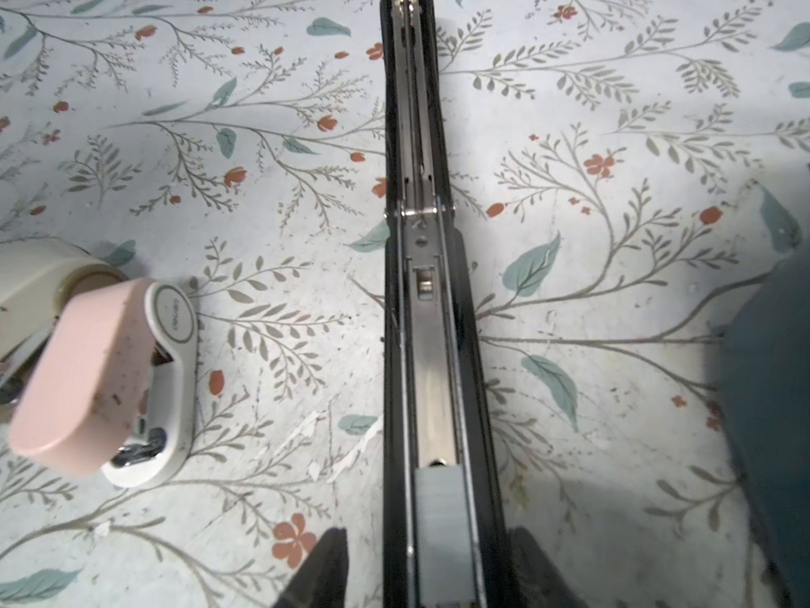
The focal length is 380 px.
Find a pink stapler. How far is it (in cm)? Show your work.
Location: (104, 412)
Endpoints: (92, 472), (131, 281)
Size in the image = sqrt((131 - 92)^2 + (472 - 281)^2) = 195 px
Real size: about 5.7 cm
Distance from the camera = focal length * real size / size in the image = 380 * 5.7 / 195 = 11.1 cm
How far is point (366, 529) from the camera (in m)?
0.12
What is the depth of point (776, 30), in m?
0.19
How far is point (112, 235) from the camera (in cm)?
18.2
